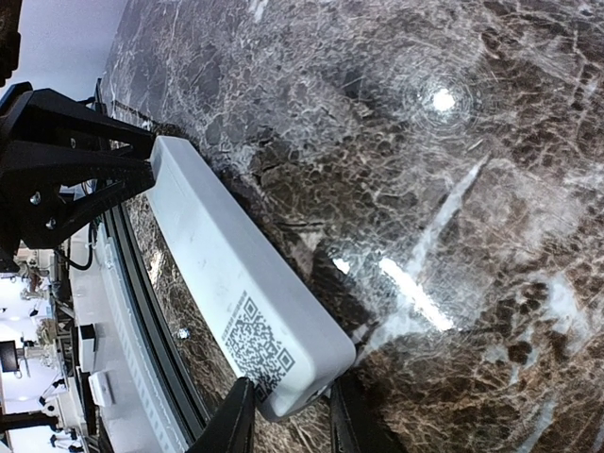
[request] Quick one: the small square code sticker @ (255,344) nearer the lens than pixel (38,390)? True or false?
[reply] true
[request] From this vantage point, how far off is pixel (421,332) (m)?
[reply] 0.077 metres
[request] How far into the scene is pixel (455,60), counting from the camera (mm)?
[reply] 70 millimetres
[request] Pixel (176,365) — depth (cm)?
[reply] 19.4 centimetres
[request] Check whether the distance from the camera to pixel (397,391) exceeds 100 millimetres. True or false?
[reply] false
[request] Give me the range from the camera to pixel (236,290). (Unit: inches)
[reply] 4.0 inches
